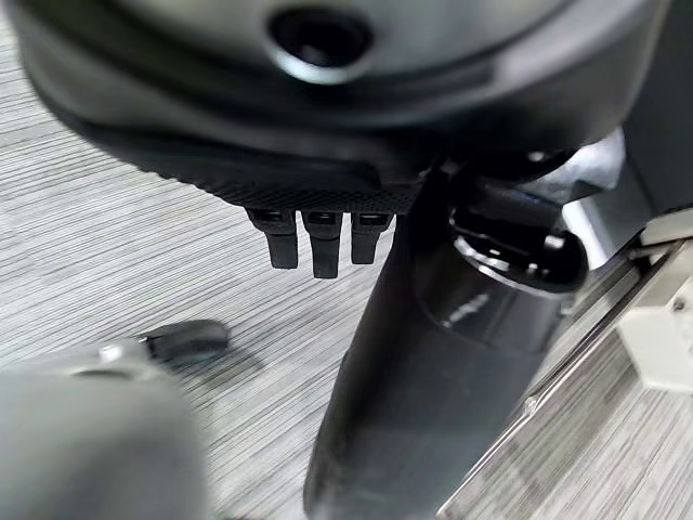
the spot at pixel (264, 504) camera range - 0.579 m
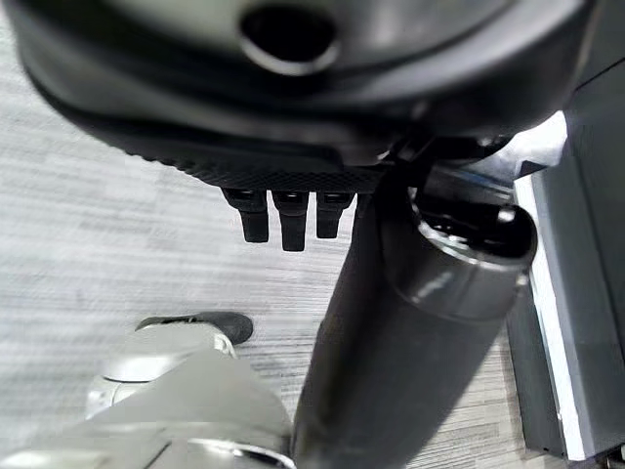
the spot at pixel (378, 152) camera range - 0.067 m
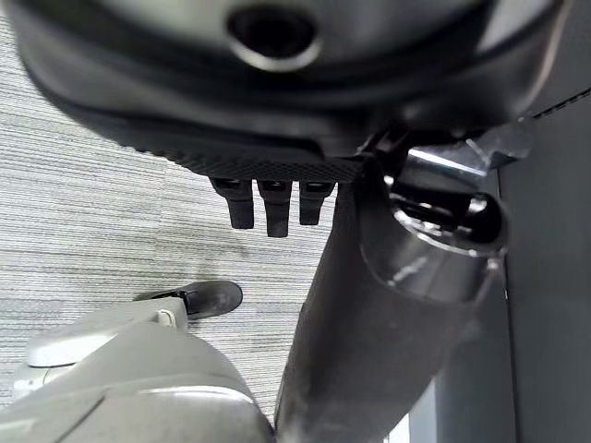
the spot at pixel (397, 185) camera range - 0.079 m
